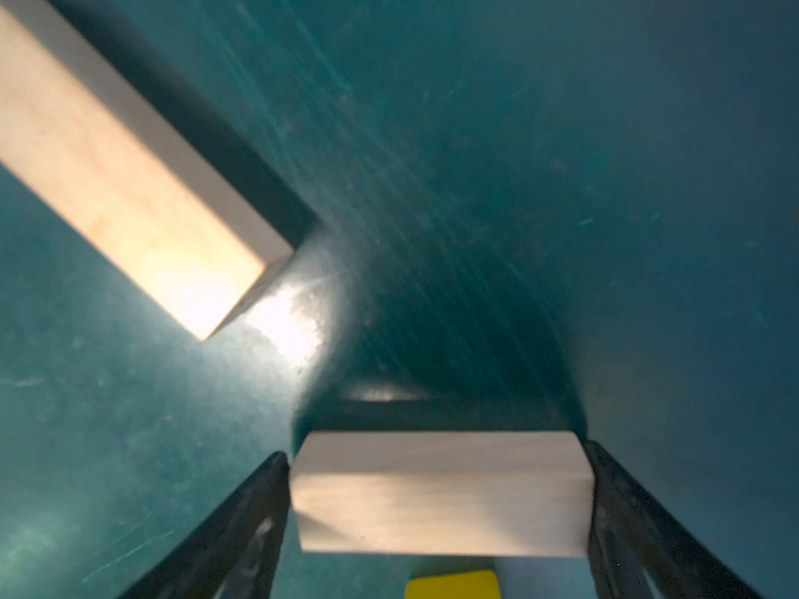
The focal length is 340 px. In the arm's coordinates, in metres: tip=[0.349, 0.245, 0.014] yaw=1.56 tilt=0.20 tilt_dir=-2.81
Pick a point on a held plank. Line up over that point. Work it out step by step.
Held plank: pixel (439, 493)
Where the gripper would land: (422, 468)
Offset right in the image ≈ 0.005 m
Offset up in the image ≈ 0.004 m
Image right, in the arm's axes = (cos(yaw), sin(yaw)) = (cos(1.56), sin(1.56)) = (0.011, 1.000)
Image up, in the arm's axes = (-sin(yaw), cos(yaw)) = (-1.000, 0.011)
Move = offset right × image right + offset up × image up = 0.005 × (0.011, 1.000) + 0.004 × (-1.000, 0.011) = (-0.004, 0.005) m
Target = tip + move = (0.349, 0.245) + (-0.004, 0.005) = (0.345, 0.250) m
Distance to move = √((-0.004)² + 0.005²) = 0.006 m
Lined up already (within 0.02 m)? 0.006 < 0.02, so yes
